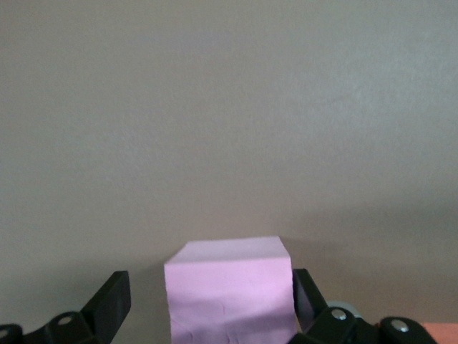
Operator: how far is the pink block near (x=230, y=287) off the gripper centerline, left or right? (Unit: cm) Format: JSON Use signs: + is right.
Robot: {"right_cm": 1.0}
